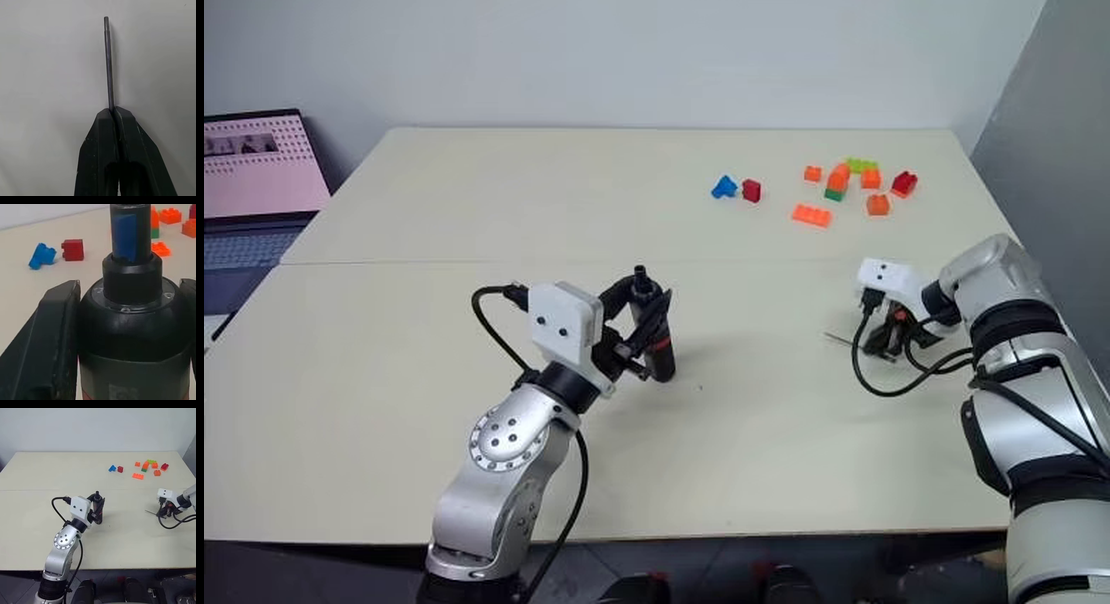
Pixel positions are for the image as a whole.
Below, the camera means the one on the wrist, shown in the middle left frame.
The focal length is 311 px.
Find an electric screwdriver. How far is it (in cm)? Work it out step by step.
Position in the image: (132, 332)
Edge pixels: (81, 324), (188, 324)
Size in the image = 188 - 81 = 107 px
True size ~ 2.9 cm
Distance from the camera = focal length * true size / size in the image = 311 * 2.9 / 107 = 8.4 cm
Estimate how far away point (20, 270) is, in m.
0.479
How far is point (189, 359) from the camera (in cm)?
8.5
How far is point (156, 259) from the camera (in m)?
0.085
